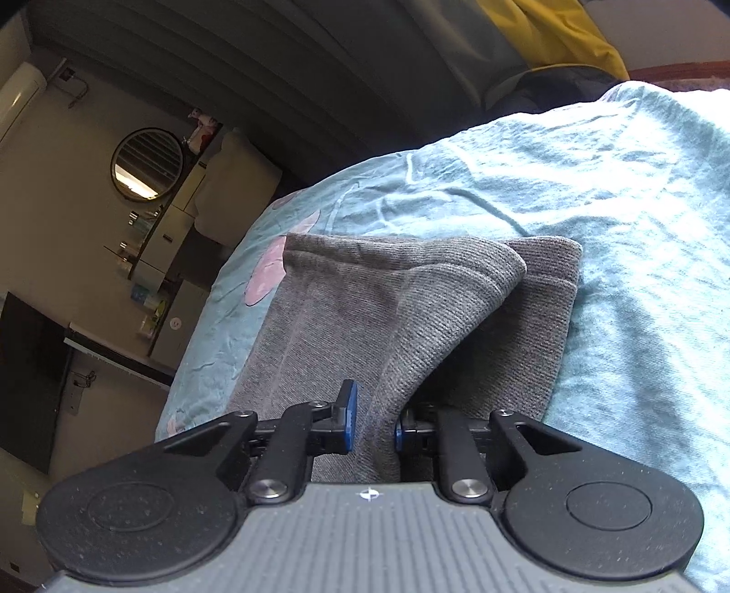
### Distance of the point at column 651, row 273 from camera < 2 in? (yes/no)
no

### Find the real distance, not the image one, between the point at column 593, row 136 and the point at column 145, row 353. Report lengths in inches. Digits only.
74.0

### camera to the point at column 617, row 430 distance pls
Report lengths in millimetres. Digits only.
80

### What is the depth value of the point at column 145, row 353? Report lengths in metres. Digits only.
1.479

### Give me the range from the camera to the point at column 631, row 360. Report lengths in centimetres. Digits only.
8.5

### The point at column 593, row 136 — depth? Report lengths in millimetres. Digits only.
144

